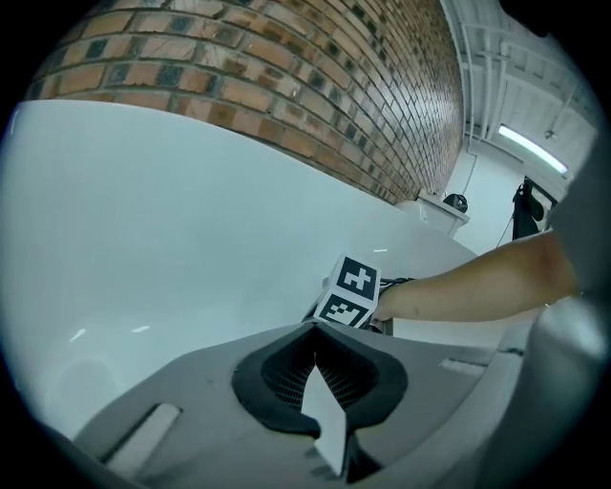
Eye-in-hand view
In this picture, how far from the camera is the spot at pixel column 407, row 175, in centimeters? 76.9 centimeters, roughly.
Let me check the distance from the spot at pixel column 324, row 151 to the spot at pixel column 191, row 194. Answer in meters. Around 0.361 meters, point to point.
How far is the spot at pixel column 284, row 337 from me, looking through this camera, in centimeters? I'd say 8.3 centimeters.
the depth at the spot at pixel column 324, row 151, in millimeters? The depth is 380 millimeters.
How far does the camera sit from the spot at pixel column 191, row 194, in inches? About 7.9 inches from the camera.
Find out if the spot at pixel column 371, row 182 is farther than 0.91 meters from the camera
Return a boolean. false
